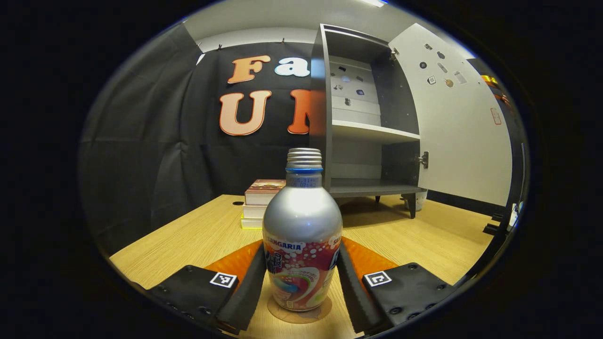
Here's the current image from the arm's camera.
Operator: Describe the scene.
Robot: A silver bottle with a colourful label stands on a light wooden table between the gripper's fingers. Behind it are a small stack of books and a grey cabinet with its door open. Large decorative letters hang on a dark cloth in the background.
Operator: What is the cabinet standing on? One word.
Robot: Table
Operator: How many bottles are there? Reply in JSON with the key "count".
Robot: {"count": 1}
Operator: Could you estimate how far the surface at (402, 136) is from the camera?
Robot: about 16.4 inches
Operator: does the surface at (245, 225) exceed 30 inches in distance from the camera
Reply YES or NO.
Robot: NO
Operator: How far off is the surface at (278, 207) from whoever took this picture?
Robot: about 4.0 inches
